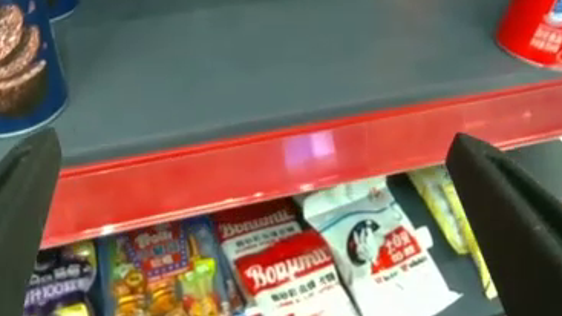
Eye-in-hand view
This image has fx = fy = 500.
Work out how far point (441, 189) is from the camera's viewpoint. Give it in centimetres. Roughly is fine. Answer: about 80 cm
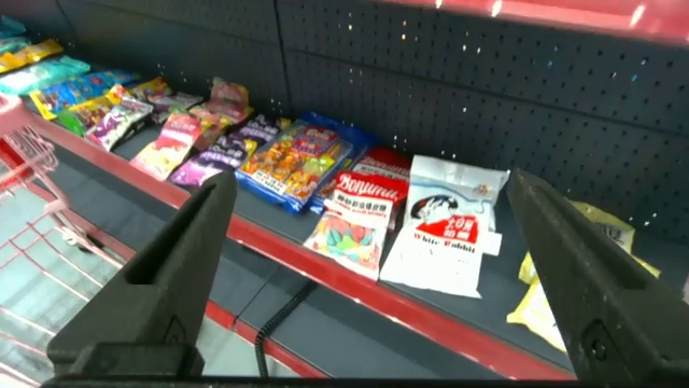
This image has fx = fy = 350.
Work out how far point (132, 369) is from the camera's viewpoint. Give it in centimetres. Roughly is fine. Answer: about 6 cm
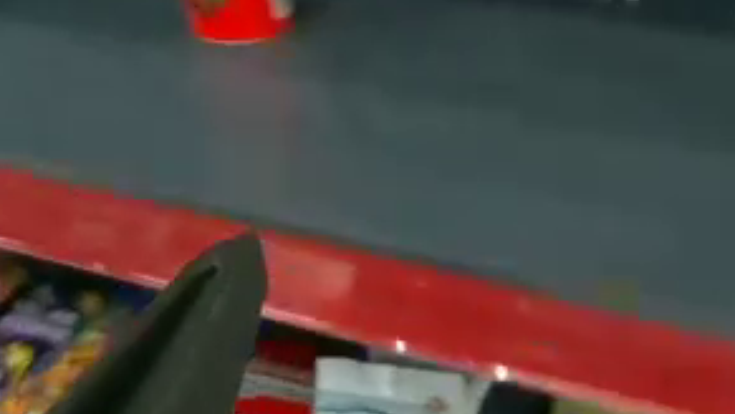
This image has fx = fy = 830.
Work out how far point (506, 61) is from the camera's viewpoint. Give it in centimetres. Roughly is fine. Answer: about 53 cm
